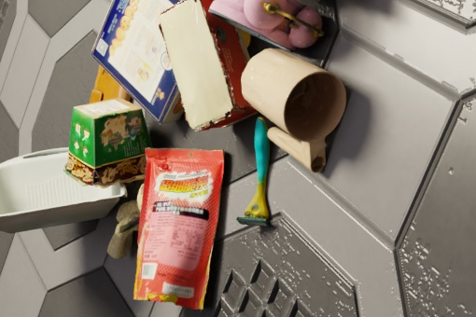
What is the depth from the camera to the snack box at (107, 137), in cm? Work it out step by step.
Edges: (107, 100), (107, 185)
Physical size across the view ≈ 12.6 cm
Size in pixels = 185 − 100 = 85 px
Focal length ≈ 860 px
Distance from the camera = focal length × physical size / size in pixels = 860 × 12.6 / 85 = 127.5 cm
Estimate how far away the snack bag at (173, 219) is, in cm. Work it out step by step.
Edges: (186, 149), (170, 302)
Physical size across the view ≈ 20.5 cm
Size in pixels = √((186 − 170)² + (302 − 149)²) = 154 px
Distance from the camera = focal length × physical size / size in pixels = 860 × 20.5 / 154 = 114.5 cm
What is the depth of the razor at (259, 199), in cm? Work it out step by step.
Edges: (256, 118), (256, 225)
Physical size across the view ≈ 13.2 cm
Size in pixels = 225 − 118 = 107 px
Distance from the camera = focal length × physical size / size in pixels = 860 × 13.2 / 107 = 106.1 cm
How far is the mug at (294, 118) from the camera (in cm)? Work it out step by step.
Edges: (241, 74), (339, 122)
Physical size across the view ≈ 12.8 cm
Size in pixels = √((339 − 241)² + (122 − 74)²) = 109 px
Distance from the camera = focal length × physical size / size in pixels = 860 × 12.8 / 109 = 101.0 cm
